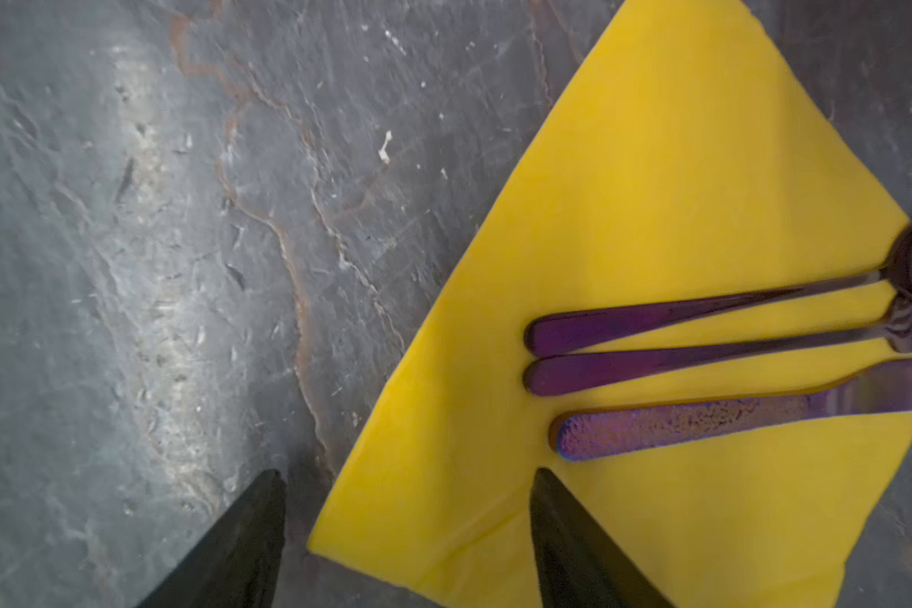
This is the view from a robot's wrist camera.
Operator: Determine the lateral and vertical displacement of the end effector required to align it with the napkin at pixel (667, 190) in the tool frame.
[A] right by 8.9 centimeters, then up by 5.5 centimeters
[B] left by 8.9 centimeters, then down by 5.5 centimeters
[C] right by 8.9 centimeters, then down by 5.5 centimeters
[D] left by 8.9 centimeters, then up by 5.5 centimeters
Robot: A
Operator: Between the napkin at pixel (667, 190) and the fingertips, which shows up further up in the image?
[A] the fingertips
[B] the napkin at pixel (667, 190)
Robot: B
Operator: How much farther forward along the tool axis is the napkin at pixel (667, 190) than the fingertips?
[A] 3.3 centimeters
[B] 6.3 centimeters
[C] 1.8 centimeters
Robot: B
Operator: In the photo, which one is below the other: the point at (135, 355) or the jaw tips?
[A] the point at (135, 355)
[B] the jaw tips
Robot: B
